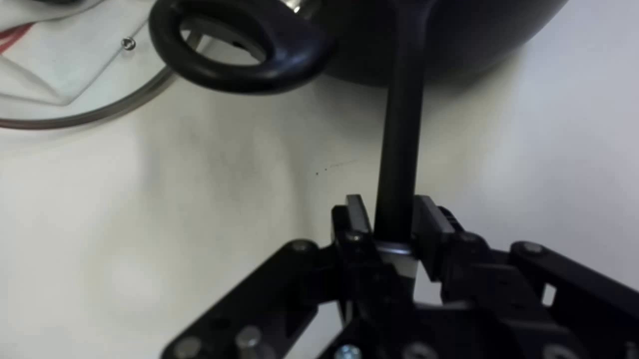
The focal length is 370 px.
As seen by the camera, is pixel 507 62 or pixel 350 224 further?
pixel 507 62

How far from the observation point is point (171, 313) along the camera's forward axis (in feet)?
0.747

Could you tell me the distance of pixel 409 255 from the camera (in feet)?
0.499

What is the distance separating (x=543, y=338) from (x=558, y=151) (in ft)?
0.709

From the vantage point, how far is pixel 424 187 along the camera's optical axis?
245mm

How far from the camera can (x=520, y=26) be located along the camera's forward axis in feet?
0.663

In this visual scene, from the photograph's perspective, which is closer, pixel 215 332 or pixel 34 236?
pixel 215 332

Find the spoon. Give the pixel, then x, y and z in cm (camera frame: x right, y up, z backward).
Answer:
[404, 125], at (3.6, 2.3, -15.6)

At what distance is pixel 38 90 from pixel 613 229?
1.351 feet

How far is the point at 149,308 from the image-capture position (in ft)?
0.752

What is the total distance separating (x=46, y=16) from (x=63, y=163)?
0.118m

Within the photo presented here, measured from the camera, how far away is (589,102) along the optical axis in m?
0.260

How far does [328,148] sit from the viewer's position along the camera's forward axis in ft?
0.837

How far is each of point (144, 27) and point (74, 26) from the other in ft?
0.173

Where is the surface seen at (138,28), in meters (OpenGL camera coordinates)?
(-0.140, 0.117, -0.283)

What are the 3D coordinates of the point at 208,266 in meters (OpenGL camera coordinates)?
(-0.071, -0.056, -0.235)

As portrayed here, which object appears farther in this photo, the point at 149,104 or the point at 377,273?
the point at 149,104

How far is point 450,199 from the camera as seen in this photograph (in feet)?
0.795
